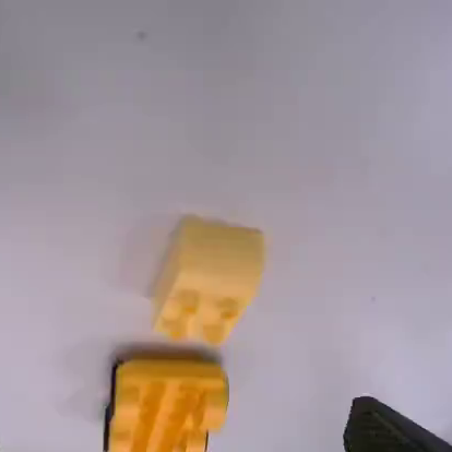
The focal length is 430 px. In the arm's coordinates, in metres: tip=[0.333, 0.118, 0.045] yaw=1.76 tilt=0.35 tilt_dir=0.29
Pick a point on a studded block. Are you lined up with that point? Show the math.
Studded block: pixel (216, 262)
Going straight down, the gripper lands at: (163, 202)
Gap right in the image ≈ 0.018 m
Gap up in the image ≈ -0.018 m
Image right, in the arm's axes = (cos(yaw), sin(yaw)) = (cos(1.76), sin(1.76)) = (-0.188, 0.982)
Image up, in the arm's axes = (-sin(yaw), cos(yaw)) = (-0.982, -0.188)
Move = gap right · image right + gap up · image up = 0.018 · (-0.188, 0.982) + (-0.018) · (-0.982, -0.188) = (0.014, 0.021) m
Target = tip + move = (0.333, 0.118) + (0.014, 0.021) = (0.347, 0.139) m
Distance to move = √(0.014² + 0.021²) = 0.025 m
Lined up (within 0.02 m)? 0.025 ≥ 0.02, so no
